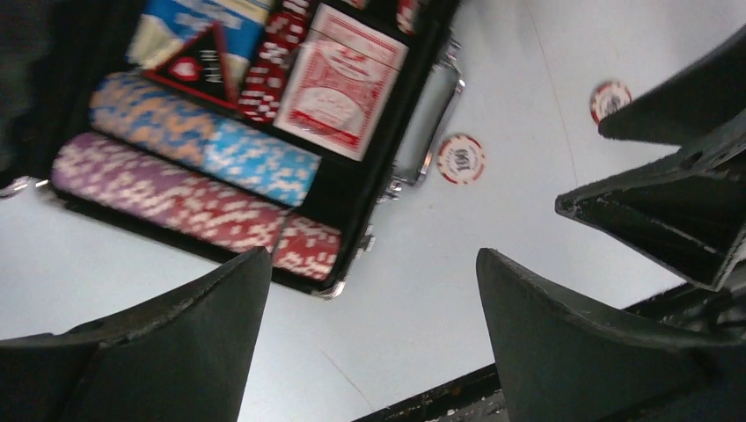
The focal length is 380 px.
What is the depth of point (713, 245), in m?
0.16
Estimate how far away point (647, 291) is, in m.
0.36
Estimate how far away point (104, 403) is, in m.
0.06
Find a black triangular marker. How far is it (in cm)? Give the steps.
Location: (193, 70)
Edges: (181, 49), (220, 105)
Span in pixels = √((220 - 181)² + (105 - 49)²) = 68 px
True span ≈ 4.1 cm
Depth = focal length · true span / span in pixels = 380 · 4.1 / 68 = 22.9 cm
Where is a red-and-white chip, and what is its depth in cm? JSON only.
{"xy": [612, 97], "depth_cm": 33.1}
